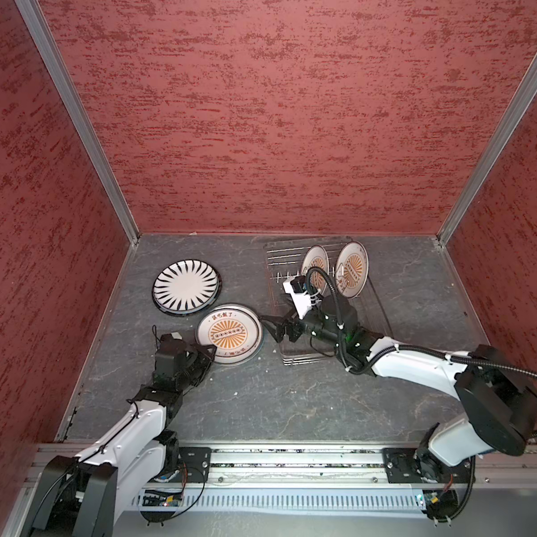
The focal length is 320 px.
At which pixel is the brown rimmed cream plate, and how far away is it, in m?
(182, 293), 1.039 m
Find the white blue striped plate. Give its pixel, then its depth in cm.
(184, 287), 106.0 cm
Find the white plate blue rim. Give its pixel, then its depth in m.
(352, 267), 1.031 m
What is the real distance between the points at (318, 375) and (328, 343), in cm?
24.1
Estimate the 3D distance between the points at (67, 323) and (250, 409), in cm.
54.6
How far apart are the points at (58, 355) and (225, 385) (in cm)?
43.9
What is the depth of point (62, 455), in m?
0.445
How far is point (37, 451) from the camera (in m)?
0.770
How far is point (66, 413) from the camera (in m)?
0.876
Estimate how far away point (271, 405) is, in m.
0.847
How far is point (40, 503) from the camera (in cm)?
41.2
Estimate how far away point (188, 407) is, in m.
0.842
